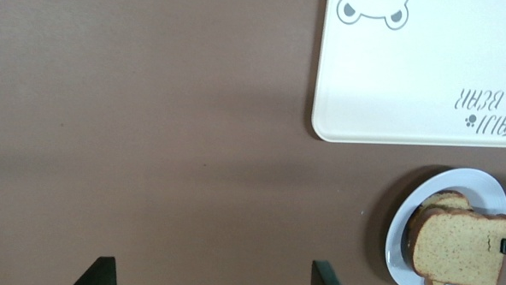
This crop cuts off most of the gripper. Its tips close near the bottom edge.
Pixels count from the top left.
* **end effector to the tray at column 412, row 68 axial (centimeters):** 31.1
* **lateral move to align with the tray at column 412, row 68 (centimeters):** 25.7 right
